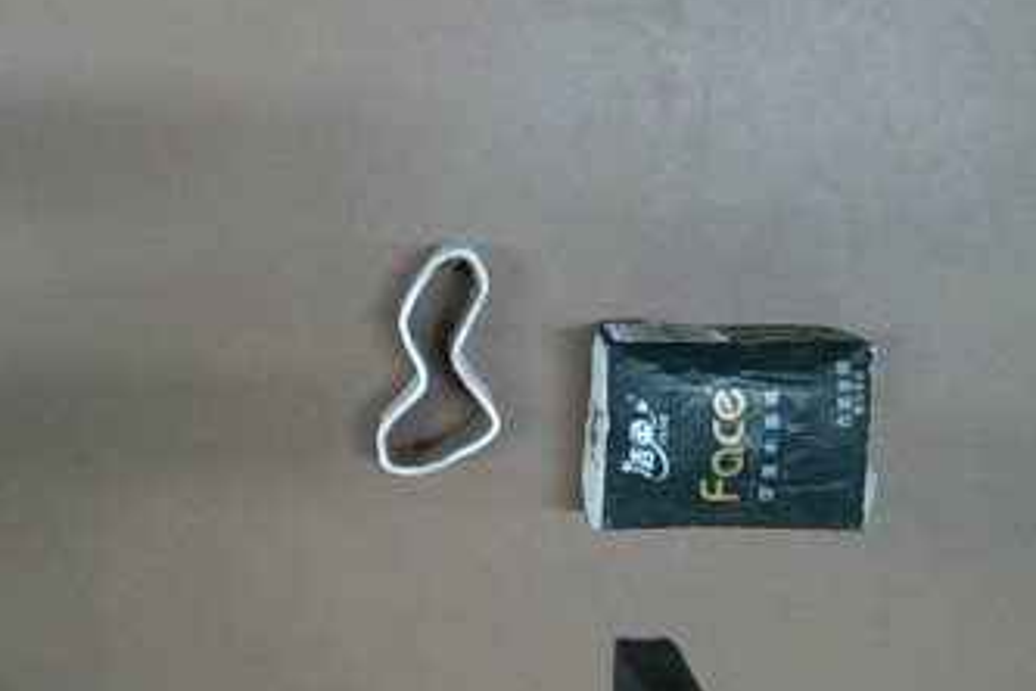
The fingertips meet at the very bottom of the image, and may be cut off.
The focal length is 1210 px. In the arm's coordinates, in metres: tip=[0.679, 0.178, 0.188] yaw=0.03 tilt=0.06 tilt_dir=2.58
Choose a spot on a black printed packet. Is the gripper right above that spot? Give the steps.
Black printed packet: at (732, 424)
Spot straight below the gripper: (338, 384)
Offset right in the picture ≈ 0.104 m
Offset up in the picture ≈ -0.006 m
Picture right, in the arm's axes = (cos(yaw), sin(yaw)) = (cos(0.03), sin(0.03)) = (1.000, 0.030)
Picture up, in the arm's axes = (-sin(yaw), cos(yaw)) = (-0.030, 1.000)
Move = offset right · picture right + offset up · picture up = 0.104 · (1.000, 0.030) + (-0.006) · (-0.030, 1.000) = (0.104, -0.003) m
Goal = tip + move = (0.679, 0.178) + (0.104, -0.003) = (0.783, 0.175) m
Length of the move = √(0.104² + (-0.003)²) = 0.104 m
Lined up (within 0.02 m)? 0.104 ≥ 0.02, so no
